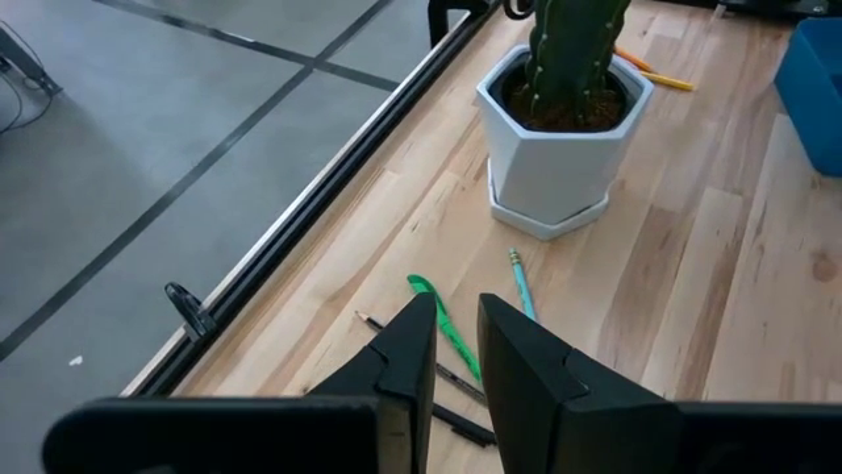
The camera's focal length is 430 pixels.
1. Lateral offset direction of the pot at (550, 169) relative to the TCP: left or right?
right
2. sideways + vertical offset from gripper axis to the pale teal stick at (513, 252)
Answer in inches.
right: 3.1 inches, then down: 4.1 inches
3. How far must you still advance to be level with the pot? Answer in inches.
about 10.4 inches
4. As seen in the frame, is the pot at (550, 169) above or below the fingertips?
above
